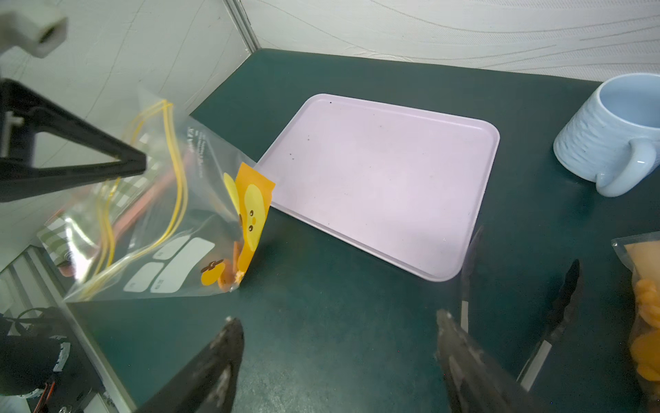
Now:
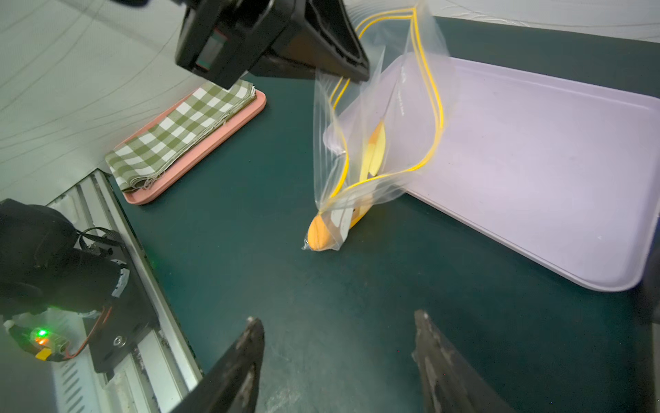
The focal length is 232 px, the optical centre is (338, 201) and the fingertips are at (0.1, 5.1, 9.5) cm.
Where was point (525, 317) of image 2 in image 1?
[391, 312]
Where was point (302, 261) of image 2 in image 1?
[227, 304]
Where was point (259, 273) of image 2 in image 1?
[192, 322]
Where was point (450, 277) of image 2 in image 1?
[342, 291]
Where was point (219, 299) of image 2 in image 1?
[159, 352]
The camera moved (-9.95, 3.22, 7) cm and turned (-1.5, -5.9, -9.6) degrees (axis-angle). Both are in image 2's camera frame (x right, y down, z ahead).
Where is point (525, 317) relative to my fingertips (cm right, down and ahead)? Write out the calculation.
Same point in image 1: (391, 312)
Lens distortion: small
Corrected for the turn = (391, 312) rotated by (1.5, 5.9, 9.6) degrees = (397, 317)
Shift in x = 397 − 525 = -128 px
Pixels from centre = 397 − 338 = 59 px
Depth = (focal length × move right − pixels from centre × move ahead) ÷ shift = (232 × (-9.95) − 59 × 7) ÷ (-128) = (-2308.4 − 413) ÷ (-128) = -2721.4 ÷ (-128) = 21.3 cm
Right of the camera ≈ 17.2 cm
Down from the camera ≈ 9.9 cm
From the fingertips = (right, down, depth) − fingertips = (17.2, 9.9, 21.3) − (0.1, 5.1, 9.5) = (17.1, 4.8, 11.8) cm
Is that point where the fingertips would close? no
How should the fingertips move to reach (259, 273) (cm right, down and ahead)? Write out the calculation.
Same point in image 1: (192, 322)
Lens distortion: small
Corrected for the turn = (192, 322) rotated by (1.5, 5.9, 9.6) degrees = (209, 285)
Shift in x = 209 − 259 = -50 px
Pixels from centre = 209 − 338 = -129 px
Depth = (focal length × move right − pixels from centre × move ahead) ÷ shift = (232 × (-9.95) − (-129) × 7) ÷ (-50) = (-2308.4 − (-903)) ÷ (-50) = -1405.4 ÷ (-50) = 28.1 cm
Right of the camera ≈ -9.7 cm
Down from the camera ≈ 8.2 cm
From the fingertips = (right, down, depth) − fingertips = (-9.7, 8.2, 28.1) − (0.1, 5.1, 9.5) = (-9.8, 3.1, 18.6) cm
Is that point where the fingertips would close? no
